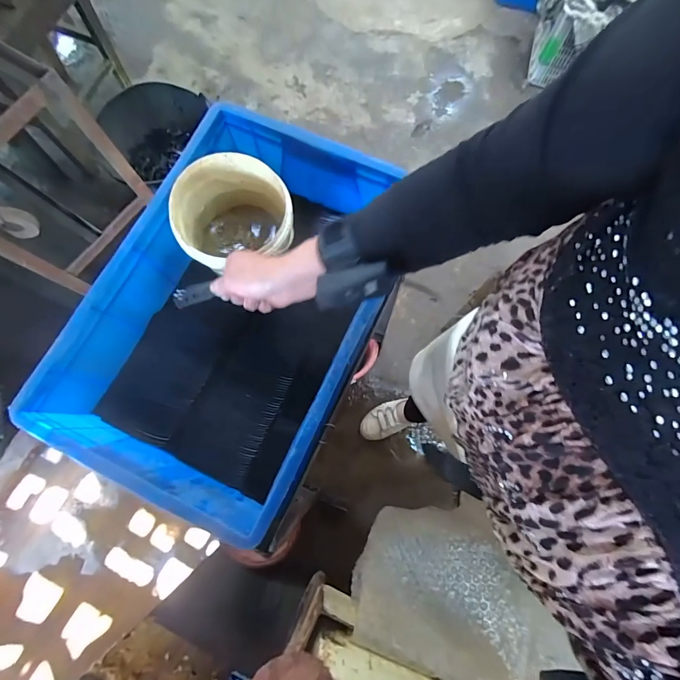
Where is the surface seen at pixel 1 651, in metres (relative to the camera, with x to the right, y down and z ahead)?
(-0.950, 0.877, 1.050)

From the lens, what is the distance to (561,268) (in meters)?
0.203

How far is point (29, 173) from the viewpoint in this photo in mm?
1420

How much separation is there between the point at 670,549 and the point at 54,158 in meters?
1.869

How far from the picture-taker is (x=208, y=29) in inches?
62.62

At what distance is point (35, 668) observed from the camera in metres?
1.028

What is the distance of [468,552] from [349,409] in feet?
2.309

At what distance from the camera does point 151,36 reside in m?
1.586

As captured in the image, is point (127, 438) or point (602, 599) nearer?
point (602, 599)

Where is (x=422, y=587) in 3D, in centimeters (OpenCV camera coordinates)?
(11.3, 33.7, 50.9)

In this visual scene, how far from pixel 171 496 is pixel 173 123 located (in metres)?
1.386

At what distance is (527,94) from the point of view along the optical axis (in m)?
1.620

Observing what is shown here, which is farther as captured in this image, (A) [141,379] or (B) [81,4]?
(B) [81,4]

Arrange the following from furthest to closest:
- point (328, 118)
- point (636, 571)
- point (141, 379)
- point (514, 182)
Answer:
1. point (328, 118)
2. point (141, 379)
3. point (514, 182)
4. point (636, 571)

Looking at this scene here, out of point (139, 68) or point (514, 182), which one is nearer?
point (514, 182)

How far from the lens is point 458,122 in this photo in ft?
4.974

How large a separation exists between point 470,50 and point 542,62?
0.306m

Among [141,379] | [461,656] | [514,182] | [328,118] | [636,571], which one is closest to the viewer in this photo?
[636,571]

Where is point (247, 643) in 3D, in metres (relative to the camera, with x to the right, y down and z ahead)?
(-0.183, 0.596, 0.734)

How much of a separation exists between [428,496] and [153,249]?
0.998 metres

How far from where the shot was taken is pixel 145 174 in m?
1.306

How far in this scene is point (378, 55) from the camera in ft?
5.372

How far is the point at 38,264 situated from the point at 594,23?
1.998m
